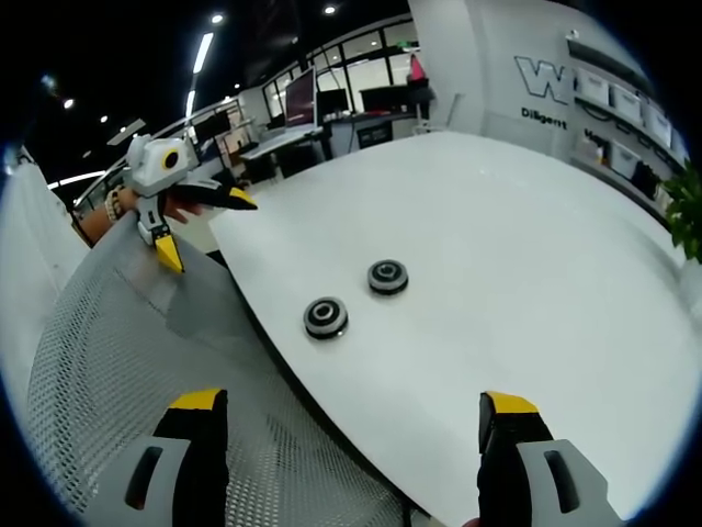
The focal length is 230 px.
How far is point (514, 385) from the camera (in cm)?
14.4
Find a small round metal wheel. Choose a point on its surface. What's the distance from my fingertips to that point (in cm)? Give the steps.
Where the fingertips would meet: at (360, 385), depth ≈ 12.5 cm
Small round metal wheel: at (325, 315), depth ≈ 21.3 cm
Forward = object depth - fingertip depth = 21.3 - 12.5 = 8.8 cm
Right of the fingertips ≈ -3.1 cm
Down from the fingertips ≈ -2.8 cm
Straight-line distance = sqrt(forward^2 + right^2 + down^2) = sqrt(8.8^2 + (-3.1)^2 + (-2.8)^2) = 9.7 cm
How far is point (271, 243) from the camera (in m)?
0.365
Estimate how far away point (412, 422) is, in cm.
14.7
